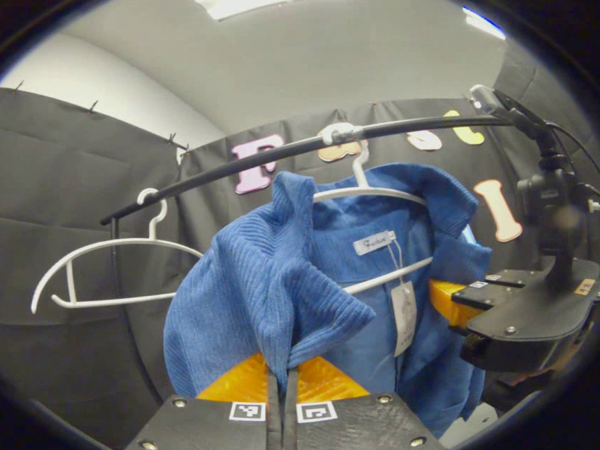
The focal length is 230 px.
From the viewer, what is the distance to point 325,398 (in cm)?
6.9

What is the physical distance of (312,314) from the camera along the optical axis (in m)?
0.105

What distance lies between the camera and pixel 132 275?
729 mm

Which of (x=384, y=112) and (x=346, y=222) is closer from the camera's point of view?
(x=346, y=222)

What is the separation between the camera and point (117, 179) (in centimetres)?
77.9

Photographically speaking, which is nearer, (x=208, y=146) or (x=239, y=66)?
(x=208, y=146)

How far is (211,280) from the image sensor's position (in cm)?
12.2

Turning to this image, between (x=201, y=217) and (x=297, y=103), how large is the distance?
212.4 centimetres

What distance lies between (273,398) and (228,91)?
2734mm

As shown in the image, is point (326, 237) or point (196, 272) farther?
point (326, 237)

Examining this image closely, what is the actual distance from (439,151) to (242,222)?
3.565ft

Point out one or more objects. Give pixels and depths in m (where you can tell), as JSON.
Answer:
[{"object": "blue corduroy shirt", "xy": [274, 284], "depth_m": 0.107}, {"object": "empty hanger", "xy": [97, 269]}, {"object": "black rail", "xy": [259, 161], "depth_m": 0.275}]

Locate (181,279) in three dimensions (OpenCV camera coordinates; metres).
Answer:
(-0.567, 0.301, 0.959)

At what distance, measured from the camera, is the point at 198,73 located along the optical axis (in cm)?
163.9

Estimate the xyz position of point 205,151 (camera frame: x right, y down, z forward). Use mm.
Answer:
(-554, -506, 1202)

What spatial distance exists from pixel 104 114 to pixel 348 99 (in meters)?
2.461

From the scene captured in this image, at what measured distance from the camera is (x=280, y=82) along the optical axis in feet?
6.481

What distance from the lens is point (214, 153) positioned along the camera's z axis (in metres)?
1.183
